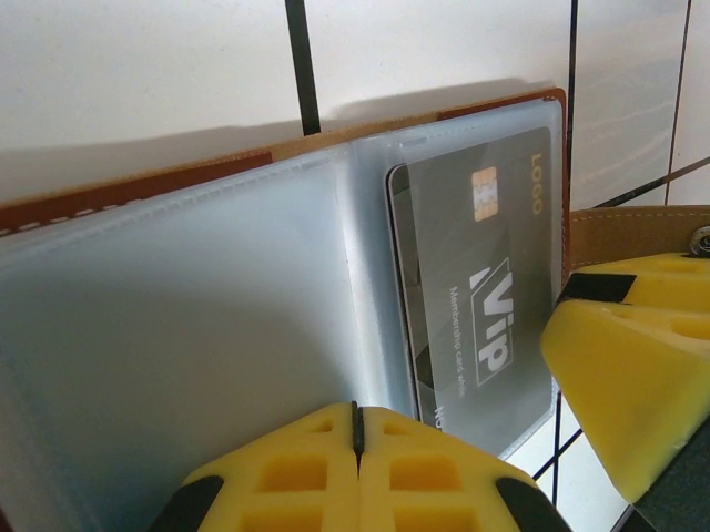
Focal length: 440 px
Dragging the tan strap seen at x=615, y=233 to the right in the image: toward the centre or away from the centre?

Away from the centre.

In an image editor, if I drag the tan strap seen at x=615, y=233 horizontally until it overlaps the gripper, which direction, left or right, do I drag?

Left.

